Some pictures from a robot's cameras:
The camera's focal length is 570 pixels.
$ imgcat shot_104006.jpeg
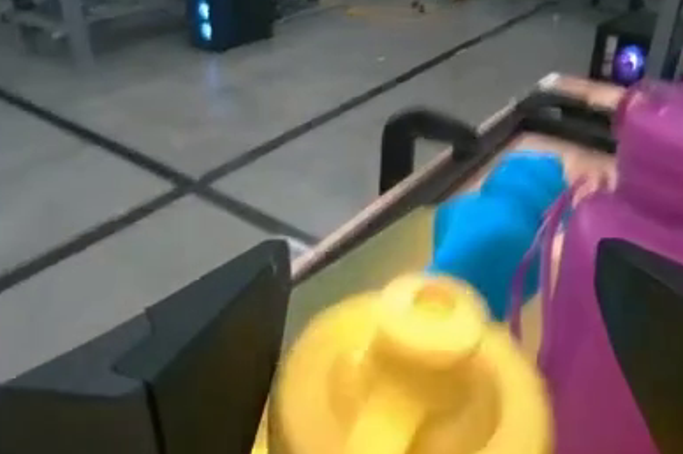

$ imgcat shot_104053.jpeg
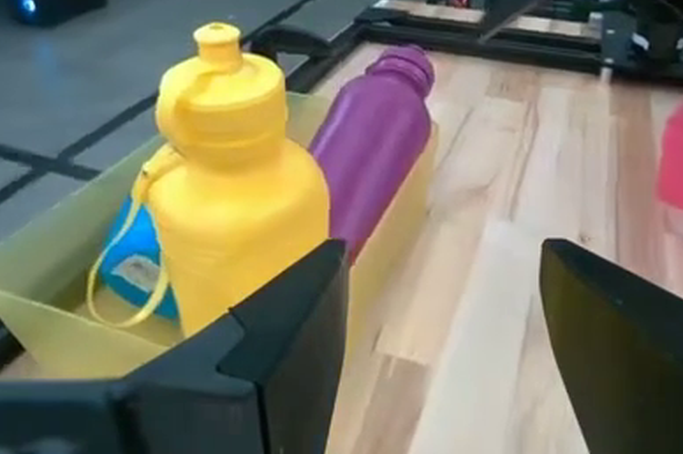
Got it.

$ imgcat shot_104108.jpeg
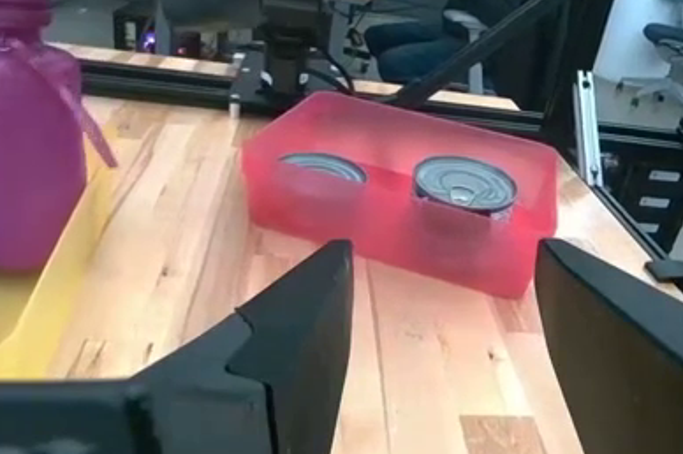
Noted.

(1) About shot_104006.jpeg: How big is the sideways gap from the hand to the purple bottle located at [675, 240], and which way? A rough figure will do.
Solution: 9 cm right
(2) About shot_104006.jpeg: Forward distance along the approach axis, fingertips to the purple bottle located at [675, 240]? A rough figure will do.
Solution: Approximately 8 cm
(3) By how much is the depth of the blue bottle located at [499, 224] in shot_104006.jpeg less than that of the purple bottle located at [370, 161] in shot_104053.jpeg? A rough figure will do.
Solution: 9 cm
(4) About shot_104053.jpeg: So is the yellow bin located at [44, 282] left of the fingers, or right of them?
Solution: Left
